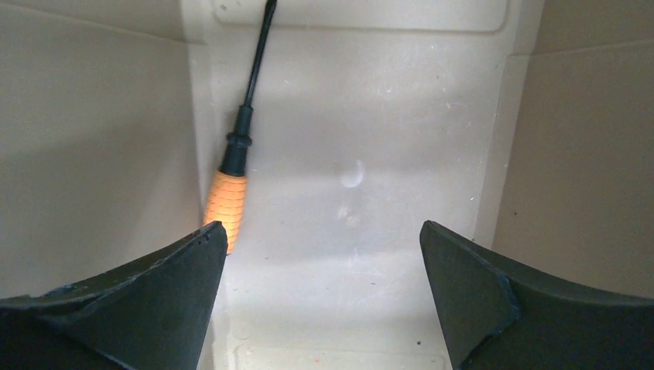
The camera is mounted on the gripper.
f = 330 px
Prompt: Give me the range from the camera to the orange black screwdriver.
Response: I'd estimate 20.4 centimetres.

